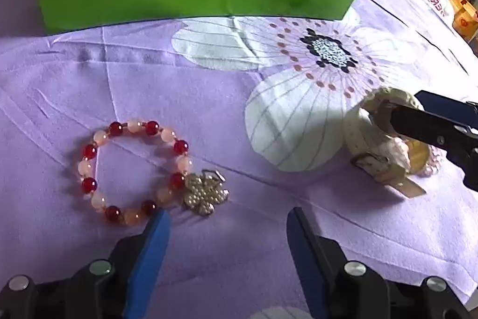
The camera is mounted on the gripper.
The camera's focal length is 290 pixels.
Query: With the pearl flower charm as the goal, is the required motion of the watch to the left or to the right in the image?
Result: Left.
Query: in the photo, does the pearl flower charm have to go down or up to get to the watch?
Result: Up.
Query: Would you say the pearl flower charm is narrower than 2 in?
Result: Yes.
